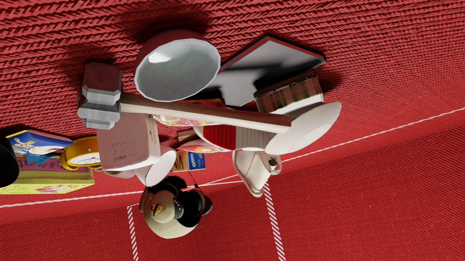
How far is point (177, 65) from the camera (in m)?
0.386
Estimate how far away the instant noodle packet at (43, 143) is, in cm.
64.1
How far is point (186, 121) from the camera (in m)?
0.590
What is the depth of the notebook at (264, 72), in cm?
55.8
